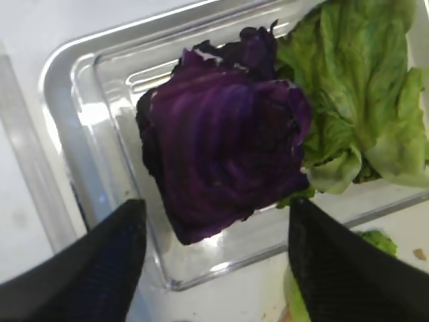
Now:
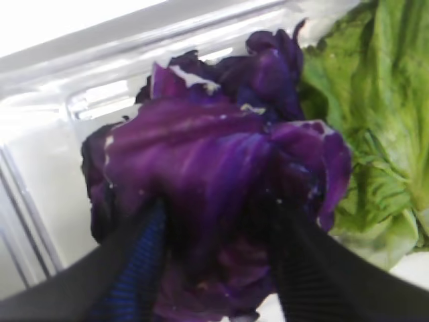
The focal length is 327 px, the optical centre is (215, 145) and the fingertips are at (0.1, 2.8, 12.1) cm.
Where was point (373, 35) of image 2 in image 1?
[319, 27]
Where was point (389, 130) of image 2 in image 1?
[336, 90]
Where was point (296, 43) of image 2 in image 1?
[272, 35]
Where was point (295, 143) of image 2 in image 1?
[271, 94]
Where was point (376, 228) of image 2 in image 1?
[335, 161]
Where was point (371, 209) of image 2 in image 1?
[326, 143]
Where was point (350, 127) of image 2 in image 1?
[312, 91]
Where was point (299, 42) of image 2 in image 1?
[274, 34]
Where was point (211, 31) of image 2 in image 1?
[218, 26]
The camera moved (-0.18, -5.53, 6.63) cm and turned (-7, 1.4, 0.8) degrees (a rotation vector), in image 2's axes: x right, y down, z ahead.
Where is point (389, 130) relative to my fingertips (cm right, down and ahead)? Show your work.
Match in image 1: (336, 90)
Lens distortion: small
Without the rotation = (336, 90) rotated by (7, -1.4, -0.8) degrees = (329, 47)
Parallax in y = 47 - 130 = -83 px
Pixels from centre = 47 - 145 = -98 px
Depth = (focal length * move down - pixels from centre * move ahead) / parallax = (327 * (-5.53) - (-98) * 6.63) / (-83) = (-1808.31 - (-649.74)) / (-83) = -1158.57 / (-83) = 14.0 cm
Right of the camera = (x - centre x) * depth / focal length = (389 - 215) * 14.0 / 327 = 7.4 cm
Down from the camera = (y - centre y) * depth / focal length = (130 - 145) * 14.0 / 327 = -0.6 cm
Offset = (right, down, depth) - fingertips = (7.4, -0.6, 14.0) - (0.1, 2.8, 12.1) = (7.3, -3.4, 1.9) cm
Between the fingers? no
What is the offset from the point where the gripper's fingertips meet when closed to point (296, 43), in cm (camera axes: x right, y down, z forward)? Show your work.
Match in image 1: (272, 35)
Lens distortion: small
Without the rotation = (272, 35) rotated by (7, -1.4, -0.8) degrees = (265, -12)
Parallax in y = -12 - 43 = -55 px
Pixels from centre = -12 - 145 = -157 px
Depth = (focal length * move down - pixels from centre * move ahead) / parallax = (327 * (-5.53) - (-157) * 6.63) / (-55) = (-1808.31 - (-1040.91)) / (-55) = -767.4 / (-55) = 14.0 cm
Right of the camera = (x - centre x) * depth / focal length = (296 - 215) * 14.0 / 327 = 3.5 cm
Down from the camera = (y - centre y) * depth / focal length = (43 - 145) * 14.0 / 327 = -4.4 cm
Offset = (right, down, depth) - fingertips = (3.5, -4.4, 14.0) - (0.1, 2.8, 12.1) = (3.4, -7.2, 1.9) cm
Between the fingers? no
